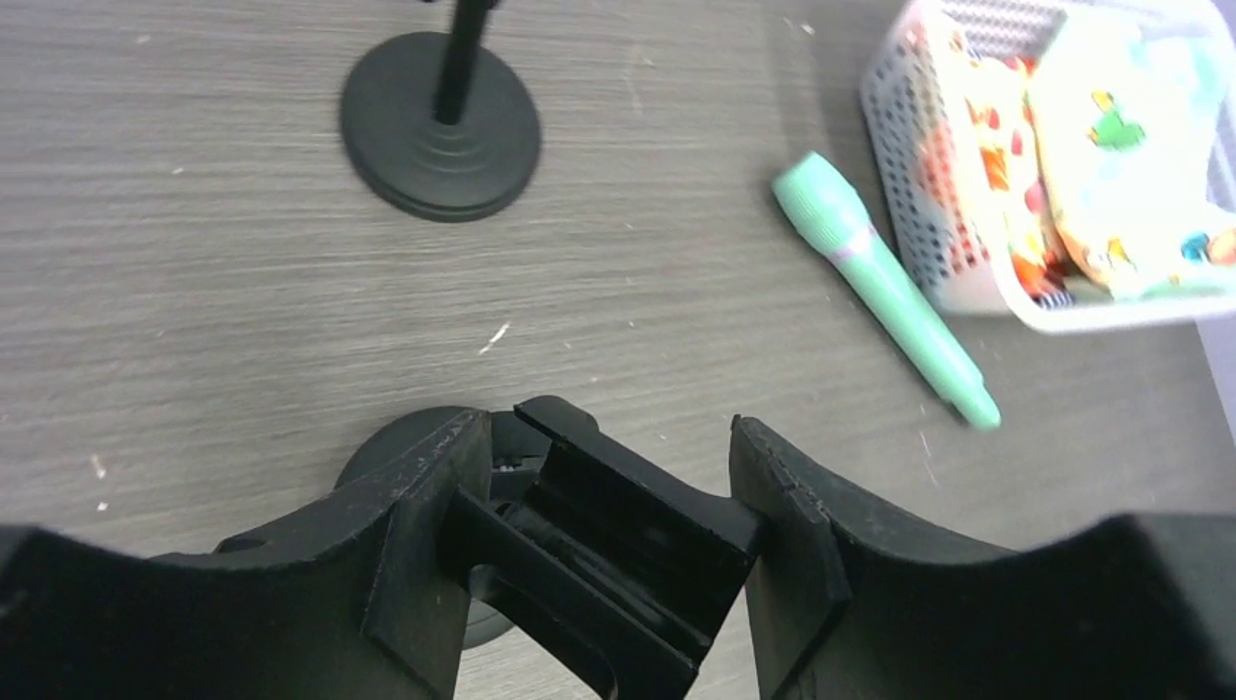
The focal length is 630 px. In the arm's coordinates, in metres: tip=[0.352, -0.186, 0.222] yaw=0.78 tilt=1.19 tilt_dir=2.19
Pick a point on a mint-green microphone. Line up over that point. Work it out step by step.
Mint-green microphone: pixel (881, 290)
Going straight down, the gripper lands at: (467, 490)
Error right in the image ≈ 0.258 m
Error up in the image ≈ 0.134 m
Image right, in the arm's axes = (cos(yaw), sin(yaw)) = (cos(0.78), sin(0.78)) = (0.711, 0.703)
Image up, in the arm's axes = (-sin(yaw), cos(yaw)) = (-0.703, 0.711)
Move = error right · image right + error up · image up = 0.258 · (0.711, 0.703) + 0.134 · (-0.703, 0.711) = (0.089, 0.277) m
New position = tip + move = (0.352, -0.186) + (0.089, 0.277) = (0.441, 0.091) m
Length of the move = √(0.089² + 0.277²) = 0.291 m
Lined up before the move (within 0.02 m)? 0.291 ≥ 0.02, so no
